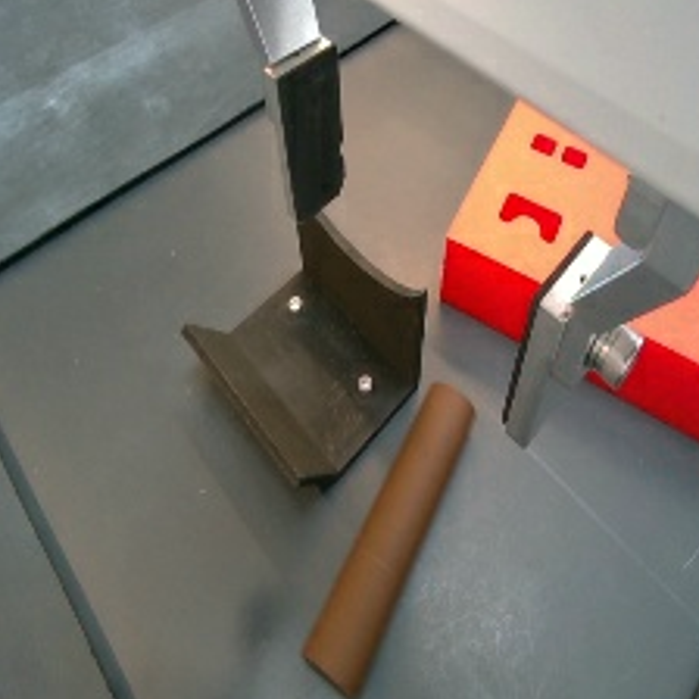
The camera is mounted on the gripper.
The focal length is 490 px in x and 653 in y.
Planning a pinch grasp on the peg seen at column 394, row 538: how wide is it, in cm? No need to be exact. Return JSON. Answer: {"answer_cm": 3}
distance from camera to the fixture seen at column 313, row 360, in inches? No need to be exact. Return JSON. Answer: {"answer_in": 14}
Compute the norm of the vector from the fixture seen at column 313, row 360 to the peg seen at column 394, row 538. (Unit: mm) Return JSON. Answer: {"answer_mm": 119}
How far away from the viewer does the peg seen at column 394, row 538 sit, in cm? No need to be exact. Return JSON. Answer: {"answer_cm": 27}
